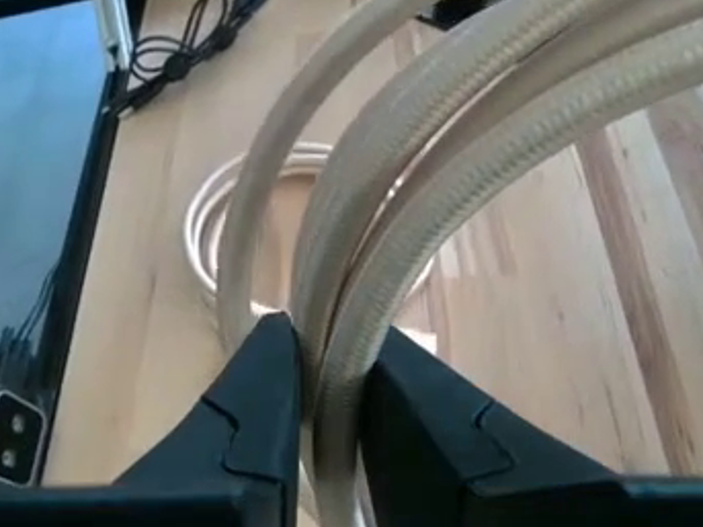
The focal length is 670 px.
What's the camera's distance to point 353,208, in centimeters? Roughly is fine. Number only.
9
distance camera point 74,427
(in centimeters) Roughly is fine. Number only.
37
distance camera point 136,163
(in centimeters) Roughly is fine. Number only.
47
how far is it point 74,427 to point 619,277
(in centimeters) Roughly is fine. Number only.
31
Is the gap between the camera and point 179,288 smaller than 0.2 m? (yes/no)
No
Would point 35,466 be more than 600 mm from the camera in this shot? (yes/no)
No
